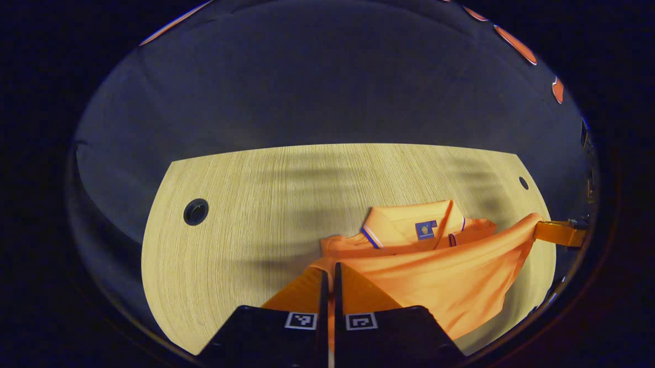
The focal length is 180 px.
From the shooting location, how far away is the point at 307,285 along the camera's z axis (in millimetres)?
100

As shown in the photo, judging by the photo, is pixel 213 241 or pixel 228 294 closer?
pixel 228 294

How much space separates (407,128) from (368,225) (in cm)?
22.9

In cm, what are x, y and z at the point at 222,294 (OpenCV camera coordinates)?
(-14.7, 17.1, 16.4)

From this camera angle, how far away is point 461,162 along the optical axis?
341 mm

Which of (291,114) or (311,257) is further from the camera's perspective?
(291,114)

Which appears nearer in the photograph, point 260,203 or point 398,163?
point 260,203

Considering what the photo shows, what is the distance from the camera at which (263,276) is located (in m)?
0.193

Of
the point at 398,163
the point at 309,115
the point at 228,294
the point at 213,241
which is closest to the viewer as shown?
the point at 228,294

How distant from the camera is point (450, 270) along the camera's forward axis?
17.2 centimetres

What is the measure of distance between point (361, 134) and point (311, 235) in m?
0.227

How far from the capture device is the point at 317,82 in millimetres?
208

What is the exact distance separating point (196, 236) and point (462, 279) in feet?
1.383

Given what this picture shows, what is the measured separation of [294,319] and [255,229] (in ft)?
0.667

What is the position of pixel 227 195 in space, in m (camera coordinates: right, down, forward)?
(-0.178, 0.021, 0.277)

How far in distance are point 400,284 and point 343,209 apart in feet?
0.484

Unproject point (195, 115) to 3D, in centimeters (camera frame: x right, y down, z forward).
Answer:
(-22.7, -13.6, 21.8)

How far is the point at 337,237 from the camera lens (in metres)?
0.231

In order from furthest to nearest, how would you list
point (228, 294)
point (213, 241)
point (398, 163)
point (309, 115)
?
point (398, 163)
point (309, 115)
point (213, 241)
point (228, 294)

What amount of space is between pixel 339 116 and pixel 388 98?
0.289ft

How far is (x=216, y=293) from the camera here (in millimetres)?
164

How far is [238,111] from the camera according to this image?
238 mm

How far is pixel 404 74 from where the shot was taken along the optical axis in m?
0.192
